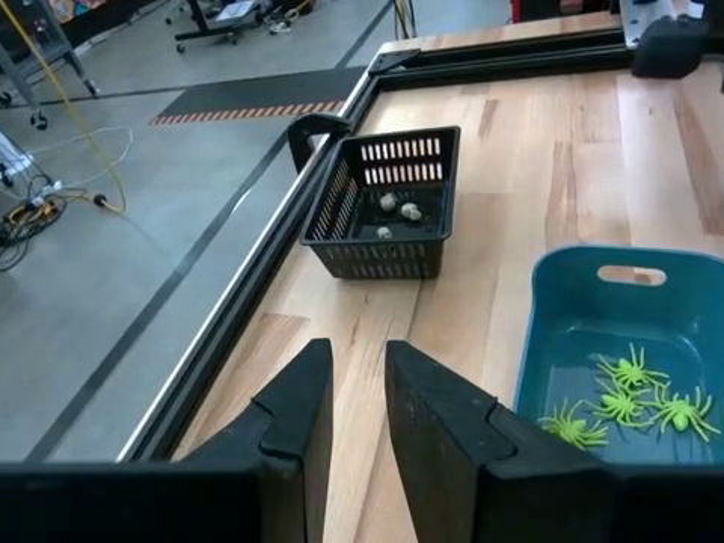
Prompt: Suppose you trimmed away the left half of the picture. Would most of the lime green spider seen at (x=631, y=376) remain?
Response: yes

Prompt: Panning which way, right or left, would be a mistake if you want the teal bin seen at (x=688, y=319) centred in the shot?
Response: left

